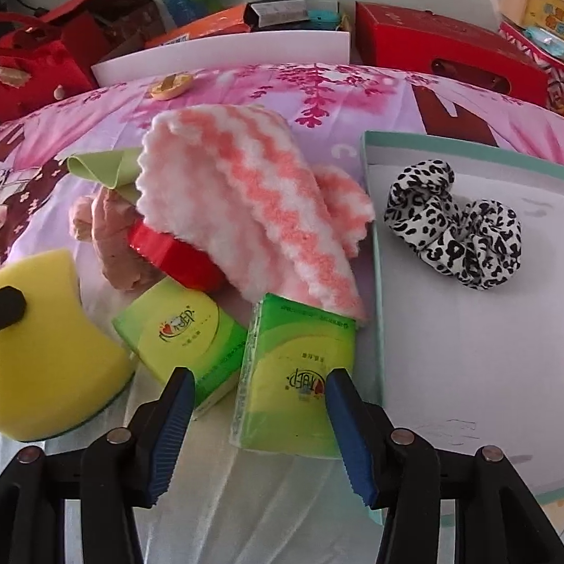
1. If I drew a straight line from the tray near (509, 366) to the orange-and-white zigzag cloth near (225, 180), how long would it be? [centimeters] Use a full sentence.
The straight-line distance between the tray near (509, 366) and the orange-and-white zigzag cloth near (225, 180) is 18 centimeters.
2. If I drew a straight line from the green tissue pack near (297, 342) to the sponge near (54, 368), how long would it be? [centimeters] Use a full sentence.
The straight-line distance between the green tissue pack near (297, 342) and the sponge near (54, 368) is 11 centimeters.
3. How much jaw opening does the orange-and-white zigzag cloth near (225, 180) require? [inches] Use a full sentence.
The orange-and-white zigzag cloth near (225, 180) measures 3 inches across.
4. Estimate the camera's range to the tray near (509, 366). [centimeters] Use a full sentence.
The z-distance from the camera to the tray near (509, 366) is 13 centimeters.
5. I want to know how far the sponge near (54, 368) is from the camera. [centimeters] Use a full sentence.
The sponge near (54, 368) appears at a camera distance of 13 centimeters.
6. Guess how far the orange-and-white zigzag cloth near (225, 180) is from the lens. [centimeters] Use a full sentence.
Looking through the camera, the orange-and-white zigzag cloth near (225, 180) is about 14 centimeters away.
